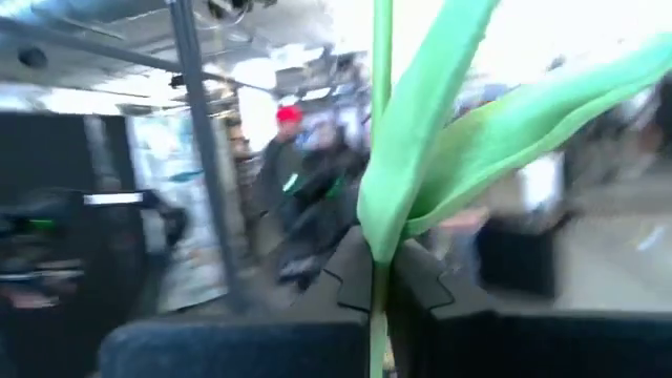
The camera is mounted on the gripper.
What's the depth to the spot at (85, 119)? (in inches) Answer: Roughly 96.1 in from the viewpoint.
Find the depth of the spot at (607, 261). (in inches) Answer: Around 105.4 in.
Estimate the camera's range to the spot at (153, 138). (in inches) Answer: Close to 116.2 in.
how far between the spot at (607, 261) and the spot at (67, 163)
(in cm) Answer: About 408.0 cm, straight-line.
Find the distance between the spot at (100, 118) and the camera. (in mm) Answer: Roughly 2541 mm from the viewpoint.
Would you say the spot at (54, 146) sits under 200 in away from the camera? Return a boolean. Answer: True
